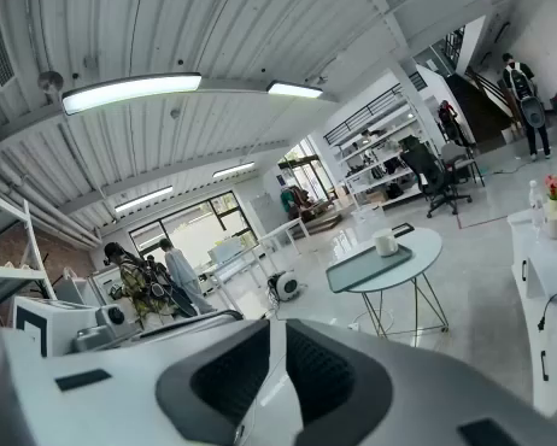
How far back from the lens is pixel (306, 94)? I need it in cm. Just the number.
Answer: 262.1
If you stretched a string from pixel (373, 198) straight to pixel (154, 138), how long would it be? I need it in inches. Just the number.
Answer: 166.3
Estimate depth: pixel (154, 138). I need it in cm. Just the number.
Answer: 229.4
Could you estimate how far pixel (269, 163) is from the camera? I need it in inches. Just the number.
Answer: 211.5
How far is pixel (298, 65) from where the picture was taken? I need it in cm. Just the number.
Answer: 233.5
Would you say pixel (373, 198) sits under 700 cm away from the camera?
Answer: yes
